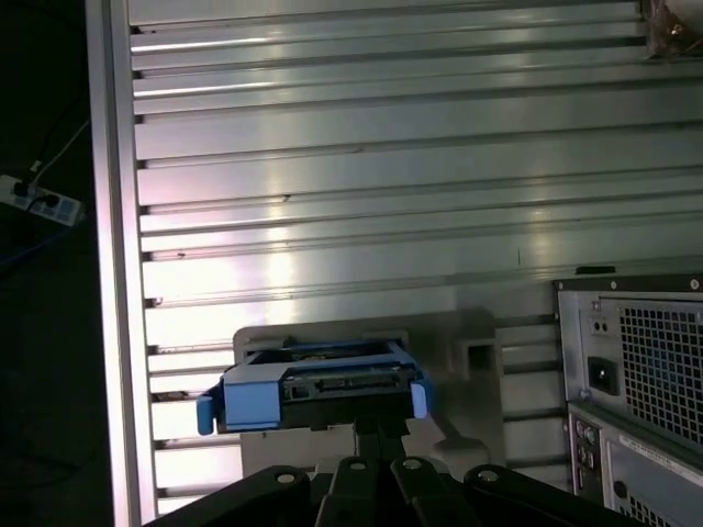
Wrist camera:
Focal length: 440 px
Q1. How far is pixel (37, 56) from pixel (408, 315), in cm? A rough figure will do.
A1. 141 centimeters

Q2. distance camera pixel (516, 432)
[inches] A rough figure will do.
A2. 14 inches

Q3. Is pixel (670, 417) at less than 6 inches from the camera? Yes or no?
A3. no

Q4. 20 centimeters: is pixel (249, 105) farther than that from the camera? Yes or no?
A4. yes

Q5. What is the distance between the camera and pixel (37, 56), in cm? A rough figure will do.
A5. 121 centimeters

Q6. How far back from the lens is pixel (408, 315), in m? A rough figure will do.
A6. 0.37 meters

